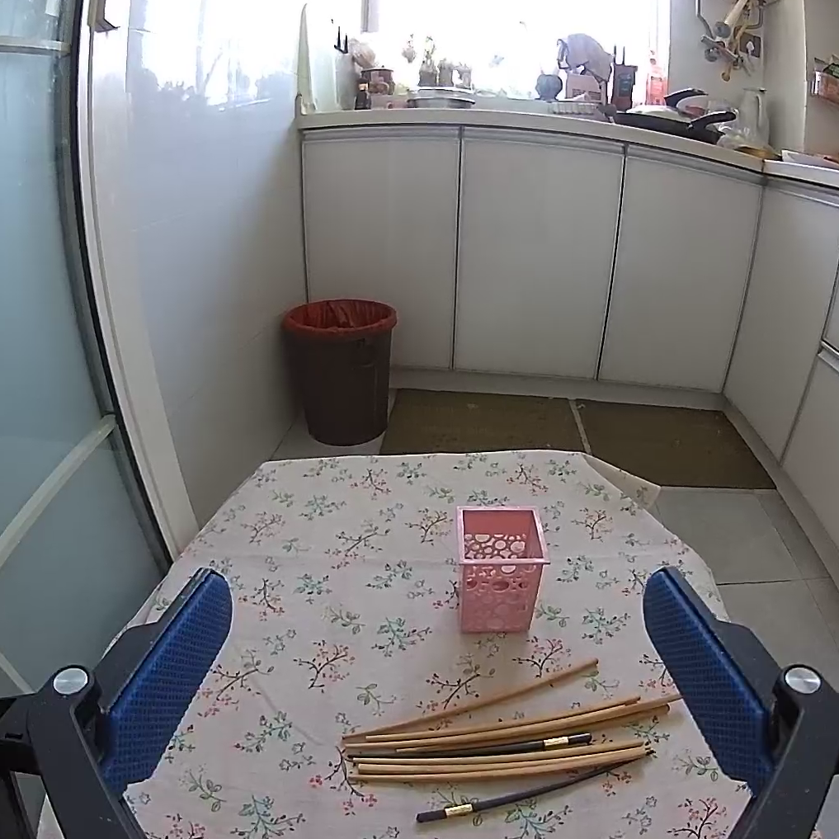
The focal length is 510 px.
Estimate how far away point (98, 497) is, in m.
0.425
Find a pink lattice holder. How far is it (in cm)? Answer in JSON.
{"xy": [502, 544], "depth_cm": 49.2}
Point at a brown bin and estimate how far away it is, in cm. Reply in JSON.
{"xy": [337, 342], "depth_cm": 107.3}
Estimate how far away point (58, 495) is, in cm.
36.3
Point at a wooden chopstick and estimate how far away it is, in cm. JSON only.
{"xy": [544, 681], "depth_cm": 41.1}
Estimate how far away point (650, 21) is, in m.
1.294
